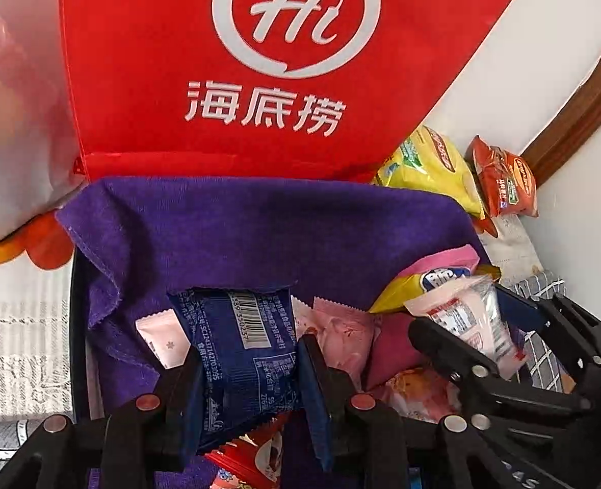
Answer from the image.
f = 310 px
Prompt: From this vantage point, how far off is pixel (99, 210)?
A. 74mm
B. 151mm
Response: B

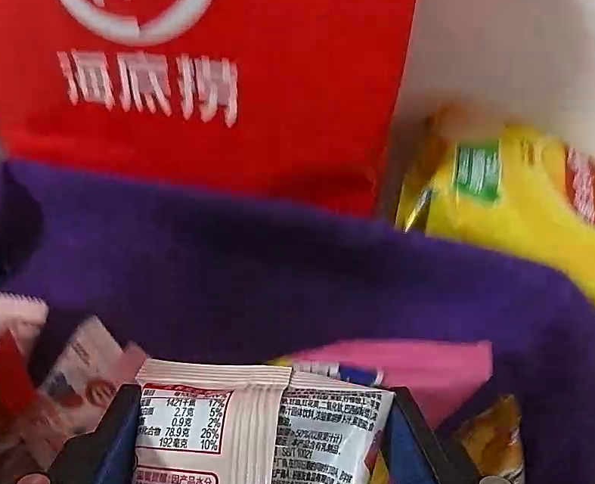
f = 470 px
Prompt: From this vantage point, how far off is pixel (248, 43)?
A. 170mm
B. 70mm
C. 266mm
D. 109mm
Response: A

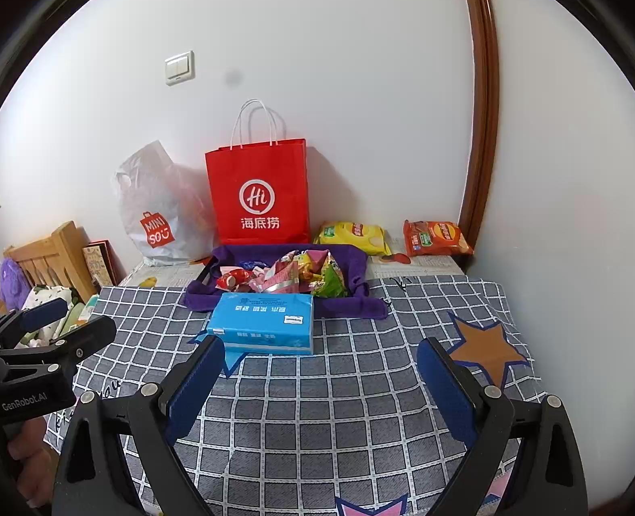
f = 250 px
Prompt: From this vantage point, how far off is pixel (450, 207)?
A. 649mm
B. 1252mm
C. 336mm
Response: A

